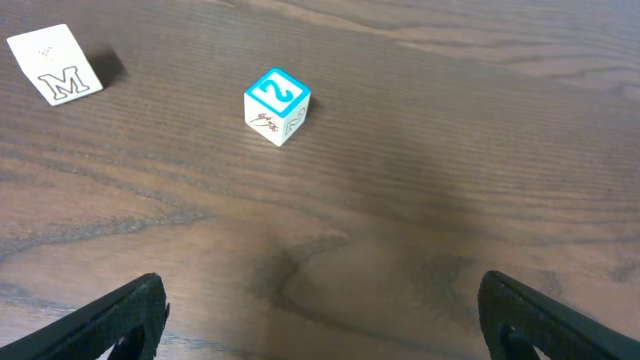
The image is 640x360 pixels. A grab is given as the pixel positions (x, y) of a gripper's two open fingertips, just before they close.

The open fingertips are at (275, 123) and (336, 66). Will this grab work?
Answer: No

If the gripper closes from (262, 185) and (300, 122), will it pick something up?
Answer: No

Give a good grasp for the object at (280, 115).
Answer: [[228, 87], [319, 155]]

